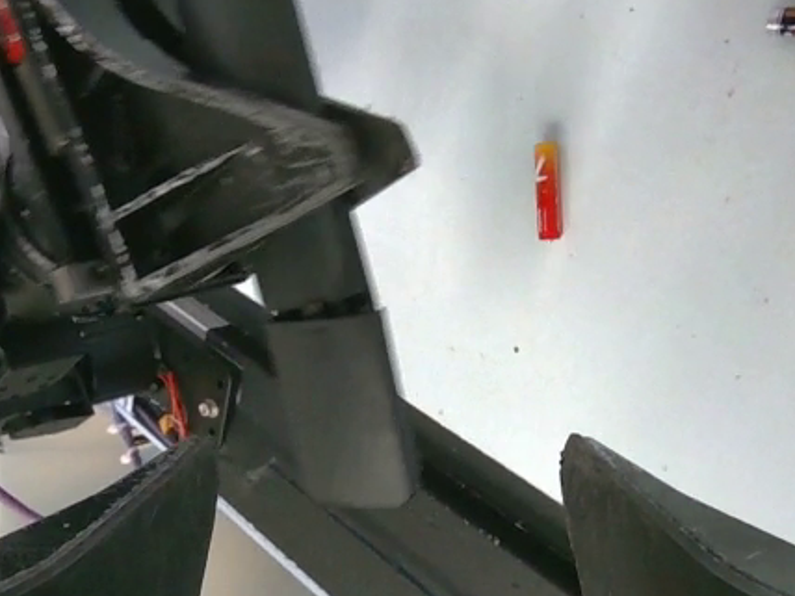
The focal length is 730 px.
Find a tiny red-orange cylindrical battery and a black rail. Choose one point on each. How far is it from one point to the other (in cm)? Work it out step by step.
Tiny red-orange cylindrical battery: pixel (547, 190), depth ≈ 32.4 cm
Black rail: pixel (498, 528), depth ≈ 39.7 cm
Difference across the image ≈ 16.8 cm
Depth difference = 39.7 − 32.4 = 7.3 cm
Straight-line distance = √(difference across the image² + depth difference²) = √(16.8² + 7.3²) = 18.3 cm
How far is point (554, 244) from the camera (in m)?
0.336
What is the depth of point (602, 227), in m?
0.320
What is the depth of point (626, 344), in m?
0.325
